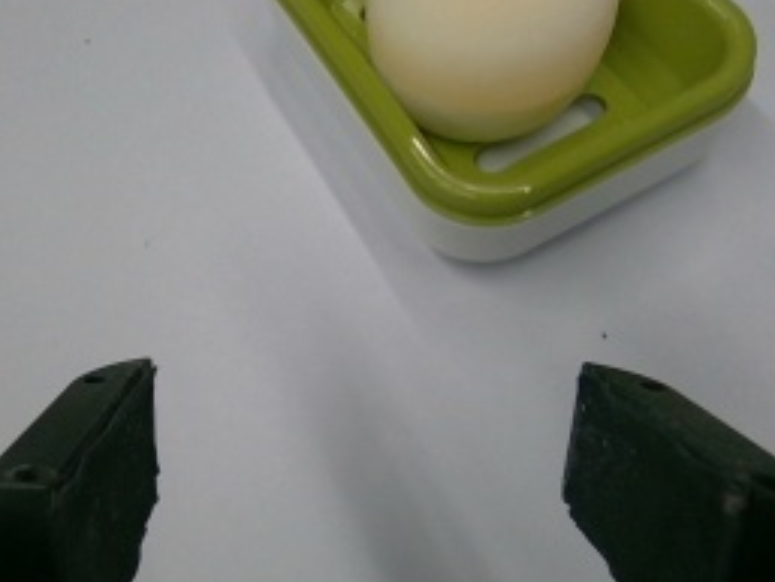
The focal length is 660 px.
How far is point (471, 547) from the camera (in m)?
0.16
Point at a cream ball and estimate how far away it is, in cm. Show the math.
Position in the image: (483, 55)
Edge pixels: (375, 66), (595, 66)
Size in pixels = 595 - 375 = 220 px
Real size ≈ 5.7 cm
Depth = focal length · real size / size in pixels = 660 · 5.7 / 220 = 17.1 cm
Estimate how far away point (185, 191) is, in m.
0.21
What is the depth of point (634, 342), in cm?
17.1
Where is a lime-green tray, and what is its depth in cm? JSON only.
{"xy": [664, 43], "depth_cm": 17.9}
